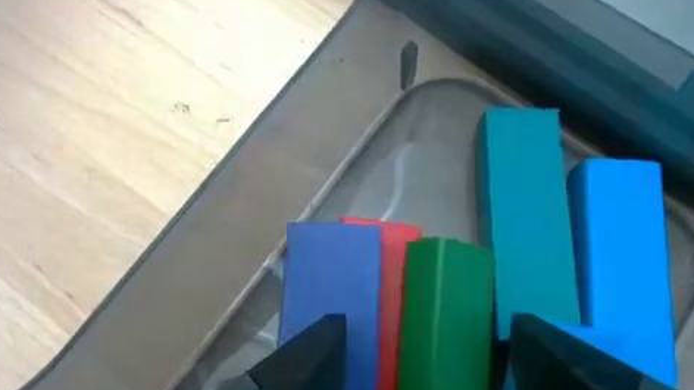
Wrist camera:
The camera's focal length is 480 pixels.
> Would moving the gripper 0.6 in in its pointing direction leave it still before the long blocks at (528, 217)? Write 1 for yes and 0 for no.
1
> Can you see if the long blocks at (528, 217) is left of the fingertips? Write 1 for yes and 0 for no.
0
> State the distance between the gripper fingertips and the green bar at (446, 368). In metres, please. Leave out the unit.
0.010
